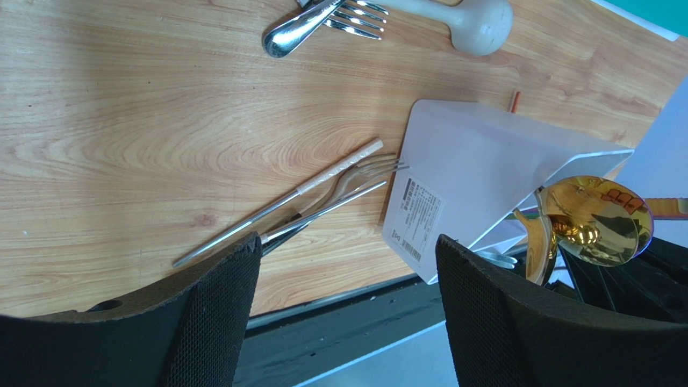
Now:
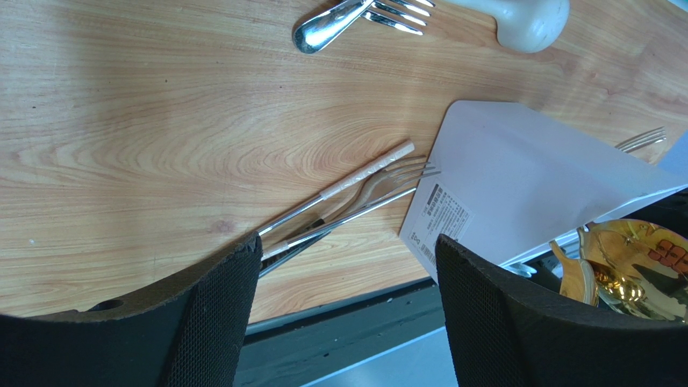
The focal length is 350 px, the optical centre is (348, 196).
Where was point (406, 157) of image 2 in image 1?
[376, 154]
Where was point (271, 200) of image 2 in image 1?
[250, 195]
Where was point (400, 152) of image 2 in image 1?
[370, 149]
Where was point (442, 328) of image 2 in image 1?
[430, 328]
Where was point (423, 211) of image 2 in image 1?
[400, 207]
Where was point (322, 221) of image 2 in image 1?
[300, 215]
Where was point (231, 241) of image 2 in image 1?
[213, 235]
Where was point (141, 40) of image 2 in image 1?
[126, 45]
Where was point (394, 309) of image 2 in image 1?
[378, 307]
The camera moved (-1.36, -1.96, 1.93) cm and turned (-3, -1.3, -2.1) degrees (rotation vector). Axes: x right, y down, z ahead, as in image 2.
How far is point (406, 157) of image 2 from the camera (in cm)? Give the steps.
Same point in image 1: (376, 154)
Lens distortion: small
Corrected for the turn = (376, 154) rotated by (3, 1.3, 2.1) degrees = (386, 136)
Disparity in y = 136 − 157 = -21 px
Pixels from centre = 136 − 196 = -60 px
Depth = (focal length × move down − pixels from centre × move ahead) ÷ disparity = (350 × (-1.96) − (-60) × 1.93) ÷ (-21) = (-686 − (-115.8)) ÷ (-21) = -570.2 ÷ (-21) = 27.2 cm
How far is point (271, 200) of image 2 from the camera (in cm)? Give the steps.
Same point in image 1: (250, 195)
Lens distortion: small
Corrected for the turn = (250, 195) rotated by (3, 1.3, 2.1) degrees = (259, 173)
Disparity in y = 173 − 200 = -27 px
Pixels from centre = 173 − 196 = -23 px
Depth = (focal length × move down − pixels from centre × move ahead) ÷ disparity = (350 × (-1.96) − (-23) × 1.93) ÷ (-27) = (-686 − (-44.39)) ÷ (-27) = -641.61 ÷ (-27) = 23.8 cm
